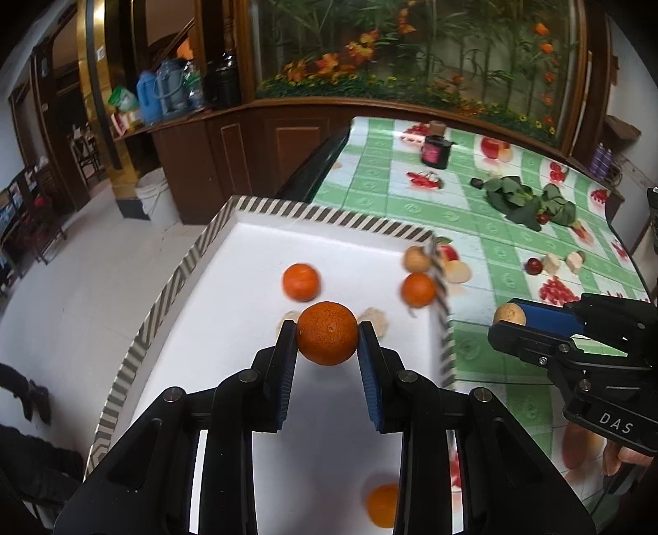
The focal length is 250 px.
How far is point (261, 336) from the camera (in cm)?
19.4
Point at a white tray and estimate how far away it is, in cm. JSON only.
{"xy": [247, 264], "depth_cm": 24.3}
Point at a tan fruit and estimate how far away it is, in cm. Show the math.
Location: (415, 259)
Edge pixels: (402, 259), (431, 259)
Size in pixels = 431 - 402 = 29 px
Actual size ≈ 2.9 cm
Depth = focal length · actual size / size in pixels = 250 · 2.9 / 29 = 25.0 cm
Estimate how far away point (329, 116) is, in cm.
107.5
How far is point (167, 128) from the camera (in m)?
1.02
